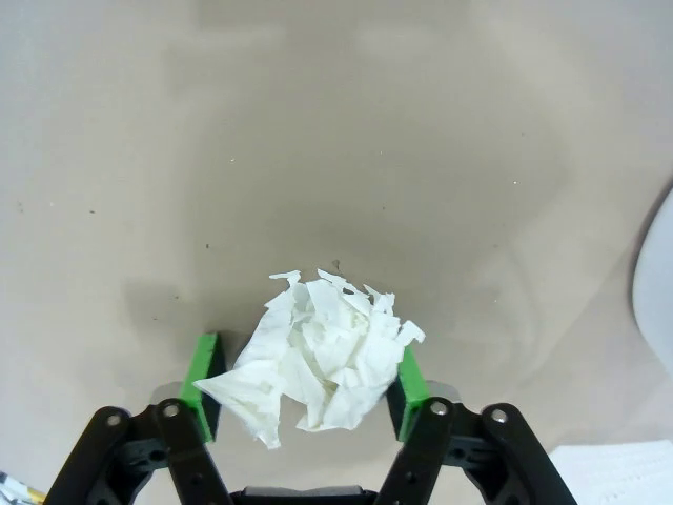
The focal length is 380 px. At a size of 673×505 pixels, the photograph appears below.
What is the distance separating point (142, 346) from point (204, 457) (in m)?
0.086

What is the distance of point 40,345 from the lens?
0.146 metres

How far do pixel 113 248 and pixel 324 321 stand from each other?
7.9 centimetres

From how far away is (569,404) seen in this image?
179mm

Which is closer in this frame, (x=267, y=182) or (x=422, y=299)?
(x=267, y=182)

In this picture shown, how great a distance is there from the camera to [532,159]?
108 mm

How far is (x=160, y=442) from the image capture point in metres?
0.087

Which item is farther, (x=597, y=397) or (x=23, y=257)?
(x=597, y=397)

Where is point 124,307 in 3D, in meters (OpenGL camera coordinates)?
(-0.083, -0.018, -0.134)

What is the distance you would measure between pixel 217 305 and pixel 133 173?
0.056 meters

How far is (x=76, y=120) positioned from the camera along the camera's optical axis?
9.6 centimetres

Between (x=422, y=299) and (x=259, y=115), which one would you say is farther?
(x=422, y=299)

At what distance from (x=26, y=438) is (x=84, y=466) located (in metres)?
0.237

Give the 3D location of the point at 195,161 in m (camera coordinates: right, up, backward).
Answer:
(-0.042, 0.030, -0.106)

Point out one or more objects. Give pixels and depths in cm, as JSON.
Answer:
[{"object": "wad", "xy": [317, 359], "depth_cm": 12.2}]

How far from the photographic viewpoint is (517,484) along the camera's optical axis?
0.073 m

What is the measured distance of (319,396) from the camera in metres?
0.123

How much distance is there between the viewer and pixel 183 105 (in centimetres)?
9.7
